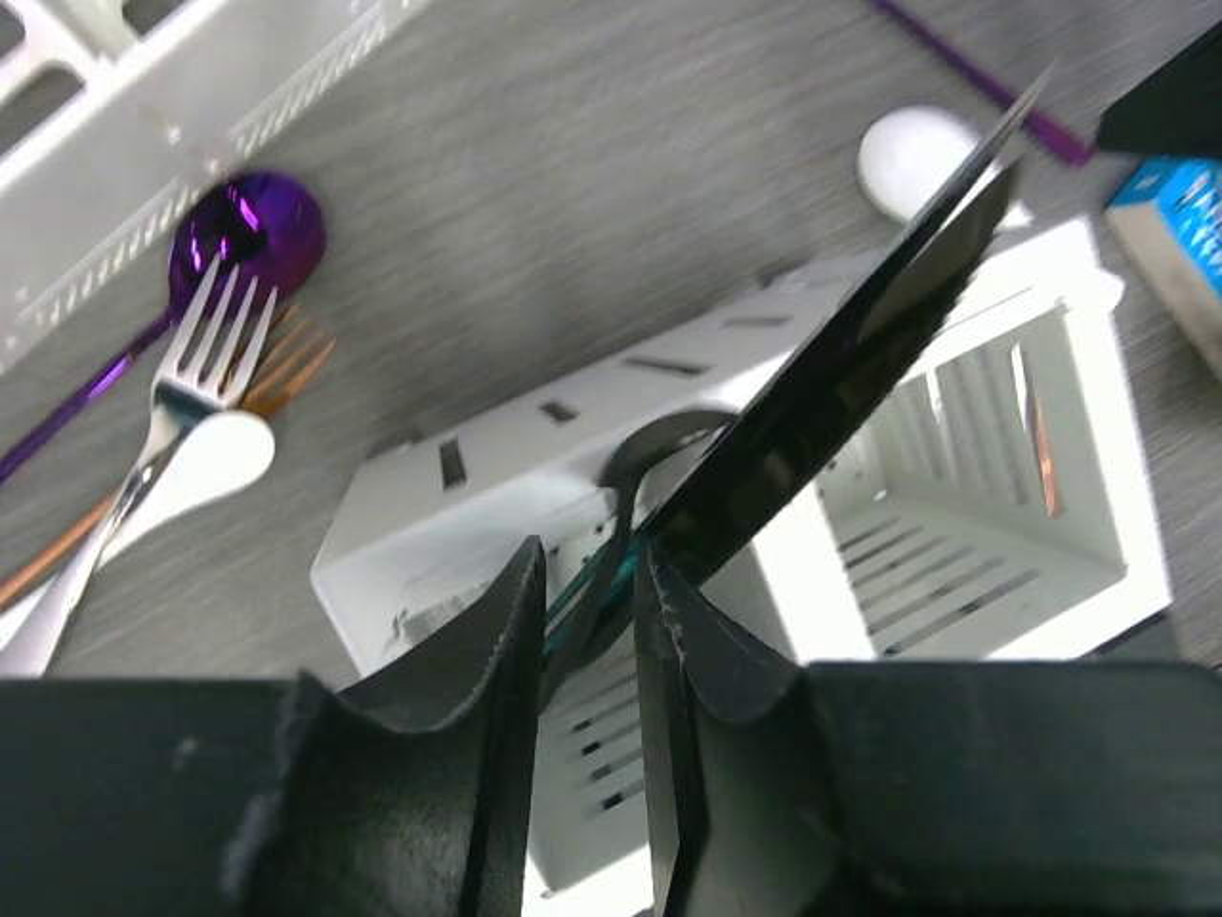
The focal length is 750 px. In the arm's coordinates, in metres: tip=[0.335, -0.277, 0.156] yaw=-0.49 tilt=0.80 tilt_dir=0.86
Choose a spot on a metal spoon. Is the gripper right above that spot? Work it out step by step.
Metal spoon: at (260, 220)
Going straight down, the gripper lands at: (595, 553)
Offset right in the image ≈ -0.080 m
Offset up in the image ≈ 0.083 m
Image right, in the arm's axes = (cos(yaw), sin(yaw)) = (cos(-0.49), sin(-0.49)) = (0.882, -0.471)
Image up, in the arm's axes = (-sin(yaw), cos(yaw)) = (0.471, 0.882)
Move = offset right · image right + offset up · image up = -0.080 · (0.882, -0.471) + 0.083 · (0.471, 0.882) = (-0.031, 0.111) m
New position = tip + move = (0.335, -0.277) + (-0.031, 0.111) = (0.304, -0.166) m
Length of the move = √((-0.031)² + 0.111²) = 0.115 m
Lined up (within 0.02 m)? 0.115 ≥ 0.02, so no
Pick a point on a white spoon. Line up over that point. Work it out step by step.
White spoon: at (226, 453)
Going straight down, the gripper lands at: (595, 553)
Offset right in the image ≈ -0.096 m
Offset up in the image ≈ 0.011 m
Image right, in the arm's axes = (cos(yaw), sin(yaw)) = (cos(-0.49), sin(-0.49)) = (0.882, -0.471)
Image up, in the arm's axes = (-sin(yaw), cos(yaw)) = (0.471, 0.882)
Move = offset right · image right + offset up · image up = -0.096 · (0.882, -0.471) + 0.011 · (0.471, 0.882) = (-0.079, 0.055) m
New position = tip + move = (0.335, -0.277) + (-0.079, 0.055) = (0.256, -0.222) m
Length of the move = √((-0.079)² + 0.055²) = 0.096 m
Lined up to begin with (within 0.02 m)? 0.096 ≥ 0.02, so no
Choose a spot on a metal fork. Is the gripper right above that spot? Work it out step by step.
Metal fork: at (197, 386)
Going straight down, the gripper lands at: (595, 553)
Offset right in the image ≈ -0.106 m
Offset up in the image ≈ 0.033 m
Image right, in the arm's axes = (cos(yaw), sin(yaw)) = (cos(-0.49), sin(-0.49)) = (0.882, -0.471)
Image up, in the arm's axes = (-sin(yaw), cos(yaw)) = (0.471, 0.882)
Move = offset right · image right + offset up · image up = -0.106 · (0.882, -0.471) + 0.033 · (0.471, 0.882) = (-0.078, 0.079) m
New position = tip + move = (0.335, -0.277) + (-0.078, 0.079) = (0.257, -0.198) m
Length of the move = √((-0.078)² + 0.079²) = 0.111 m
Lined up (within 0.02 m)? 0.111 ≥ 0.02, so no
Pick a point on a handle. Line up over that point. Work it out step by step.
Handle: at (155, 329)
Going straight down, the gripper lands at: (595, 553)
Offset right in the image ≈ -0.118 m
Offset up in the image ≈ 0.051 m
Image right, in the arm's axes = (cos(yaw), sin(yaw)) = (cos(-0.49), sin(-0.49)) = (0.882, -0.471)
Image up, in the arm's axes = (-sin(yaw), cos(yaw)) = (0.471, 0.882)
Move = offset right · image right + offset up · image up = -0.118 · (0.882, -0.471) + 0.051 · (0.471, 0.882) = (-0.080, 0.101) m
New position = tip + move = (0.335, -0.277) + (-0.080, 0.101) = (0.255, -0.176) m
Length of the move = √((-0.080)² + 0.101²) = 0.129 m
Lined up to begin with (within 0.02 m)? 0.129 ≥ 0.02, so no
